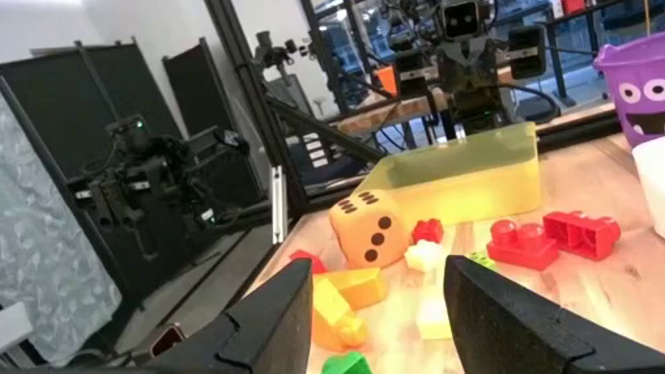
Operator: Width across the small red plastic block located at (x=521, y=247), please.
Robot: Approximately 4.2 cm.
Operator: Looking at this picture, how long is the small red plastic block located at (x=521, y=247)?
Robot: Approximately 6.2 cm.
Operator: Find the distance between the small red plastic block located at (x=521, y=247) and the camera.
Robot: Approximately 41.8 cm.
